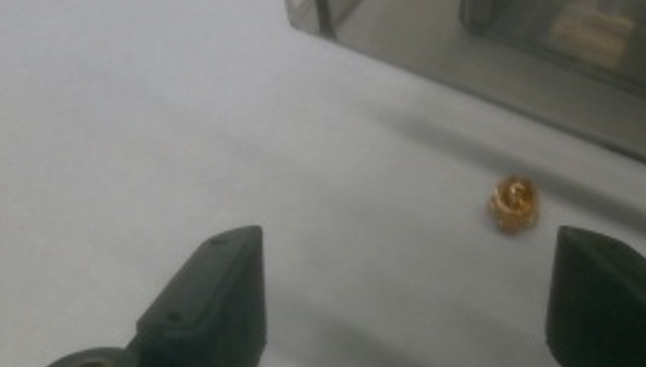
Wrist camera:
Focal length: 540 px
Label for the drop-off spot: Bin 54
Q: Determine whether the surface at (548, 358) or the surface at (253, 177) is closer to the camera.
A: the surface at (548, 358)
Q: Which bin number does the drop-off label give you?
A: Bin 54.
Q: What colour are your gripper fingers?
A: Dark grey or black.
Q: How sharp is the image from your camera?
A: The image is rather blurry and grainy.
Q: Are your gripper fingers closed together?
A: No, they're apart.
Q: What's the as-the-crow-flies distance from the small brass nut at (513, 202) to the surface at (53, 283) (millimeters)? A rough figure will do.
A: approximately 120 mm
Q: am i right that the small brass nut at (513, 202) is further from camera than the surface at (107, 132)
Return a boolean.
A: false
